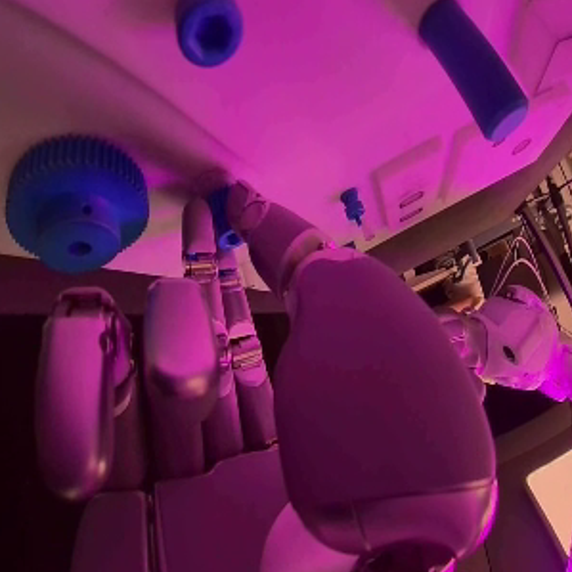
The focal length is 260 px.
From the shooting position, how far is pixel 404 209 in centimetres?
21.6

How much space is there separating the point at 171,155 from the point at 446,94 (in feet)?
0.437

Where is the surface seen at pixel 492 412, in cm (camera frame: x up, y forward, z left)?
(-105.6, 208.9, -220.7)

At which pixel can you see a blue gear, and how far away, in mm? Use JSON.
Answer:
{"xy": [77, 205], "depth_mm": 70}

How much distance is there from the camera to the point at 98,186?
74mm

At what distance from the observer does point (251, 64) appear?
0.072 metres

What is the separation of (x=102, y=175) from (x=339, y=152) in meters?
0.114

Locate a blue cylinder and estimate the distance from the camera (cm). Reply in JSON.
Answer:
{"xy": [475, 67], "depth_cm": 5.1}

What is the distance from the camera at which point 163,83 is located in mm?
65

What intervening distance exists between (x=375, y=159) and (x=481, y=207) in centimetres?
31.8

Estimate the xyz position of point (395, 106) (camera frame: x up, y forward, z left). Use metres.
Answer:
(0.070, 0.107, -0.052)

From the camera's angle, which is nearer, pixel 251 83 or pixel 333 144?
pixel 251 83

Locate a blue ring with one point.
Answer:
[207, 22]

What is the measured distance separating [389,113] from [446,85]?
32 mm

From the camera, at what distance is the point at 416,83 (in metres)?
0.094

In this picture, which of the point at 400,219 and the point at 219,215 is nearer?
the point at 219,215

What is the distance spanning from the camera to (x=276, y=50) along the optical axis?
0.228ft

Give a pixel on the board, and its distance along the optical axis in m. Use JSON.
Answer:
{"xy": [331, 31], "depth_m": 0.066}

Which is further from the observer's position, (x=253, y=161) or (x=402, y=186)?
(x=402, y=186)

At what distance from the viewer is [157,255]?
156 millimetres

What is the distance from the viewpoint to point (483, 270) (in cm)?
126.2
